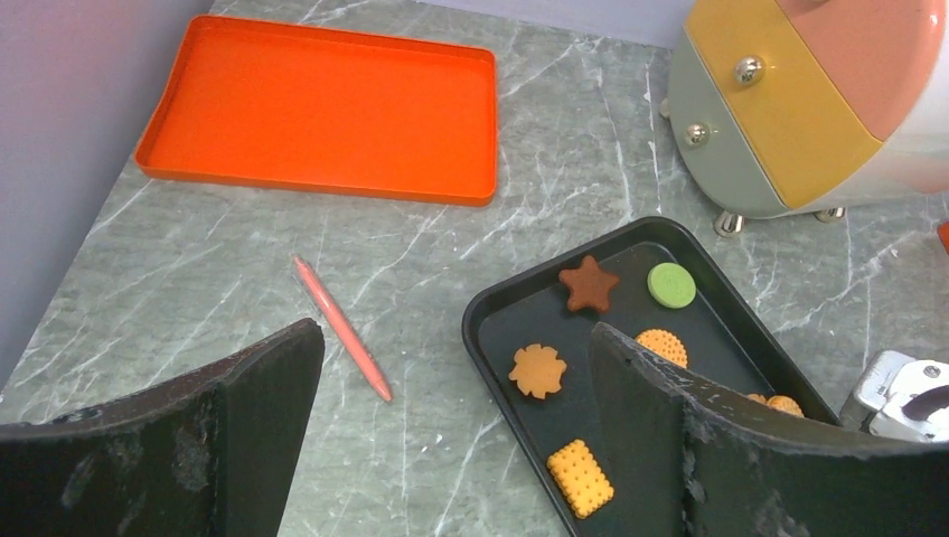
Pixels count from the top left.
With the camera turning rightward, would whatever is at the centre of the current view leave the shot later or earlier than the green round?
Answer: Earlier
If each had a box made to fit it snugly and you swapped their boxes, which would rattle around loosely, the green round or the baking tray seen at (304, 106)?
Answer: The green round
